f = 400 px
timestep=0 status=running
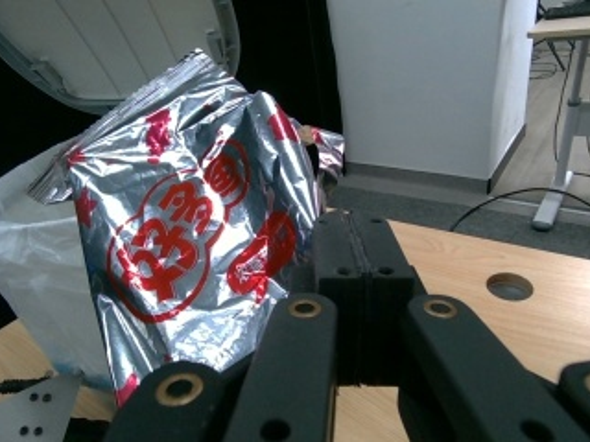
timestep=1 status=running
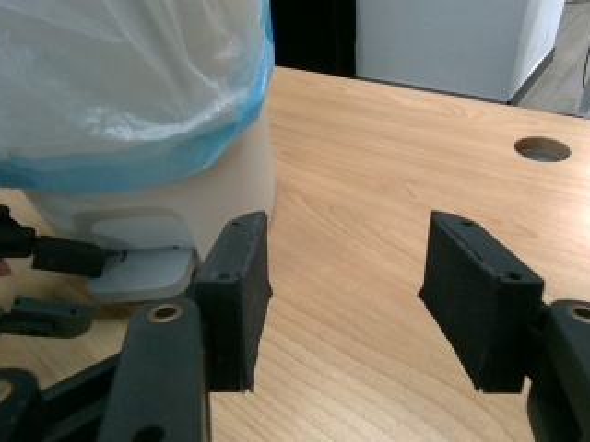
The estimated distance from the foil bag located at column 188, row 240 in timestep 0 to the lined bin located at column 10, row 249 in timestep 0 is 5.9 in.
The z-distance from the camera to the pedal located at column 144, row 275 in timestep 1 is 11.0 in.
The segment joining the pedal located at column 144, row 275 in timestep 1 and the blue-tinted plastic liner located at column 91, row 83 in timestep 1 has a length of 5.2 in.
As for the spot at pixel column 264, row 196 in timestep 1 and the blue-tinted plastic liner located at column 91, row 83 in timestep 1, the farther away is the spot at pixel column 264, row 196 in timestep 1.
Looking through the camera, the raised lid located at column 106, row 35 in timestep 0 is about 13.0 in away.
